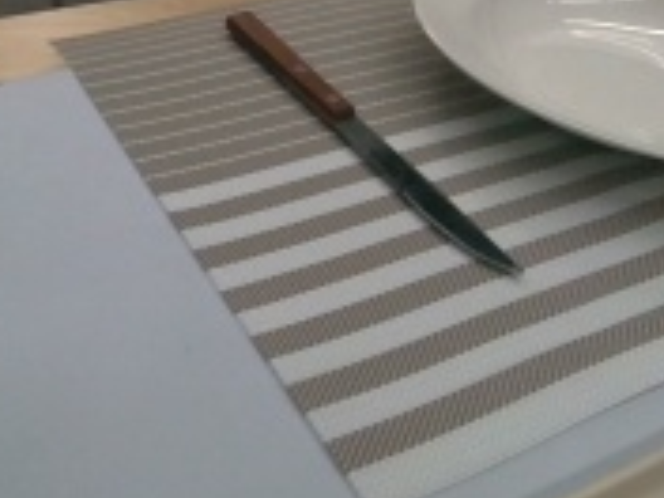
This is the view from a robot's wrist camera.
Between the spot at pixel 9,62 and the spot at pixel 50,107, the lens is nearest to the spot at pixel 50,107.
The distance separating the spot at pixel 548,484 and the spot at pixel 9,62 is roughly 0.328 m.
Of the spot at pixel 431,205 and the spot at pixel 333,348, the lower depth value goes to the spot at pixel 333,348.
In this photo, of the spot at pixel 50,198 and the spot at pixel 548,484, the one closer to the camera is the spot at pixel 548,484.
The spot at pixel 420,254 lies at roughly 0.321 m from the camera.
